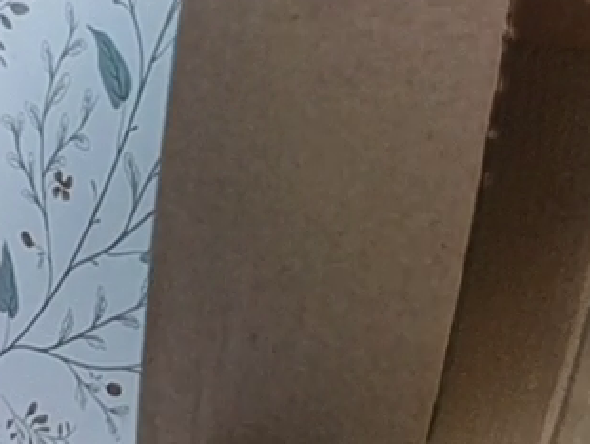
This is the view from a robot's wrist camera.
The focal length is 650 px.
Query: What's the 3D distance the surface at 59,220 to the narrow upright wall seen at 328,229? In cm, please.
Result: Approximately 19.5 cm.
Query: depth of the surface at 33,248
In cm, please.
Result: Approximately 25.1 cm.
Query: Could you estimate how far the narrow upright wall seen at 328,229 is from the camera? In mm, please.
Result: Approximately 71 mm.
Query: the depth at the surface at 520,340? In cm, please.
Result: Approximately 15.9 cm.
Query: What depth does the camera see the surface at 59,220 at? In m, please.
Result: Approximately 0.241 m.
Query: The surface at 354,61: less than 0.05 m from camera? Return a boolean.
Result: False
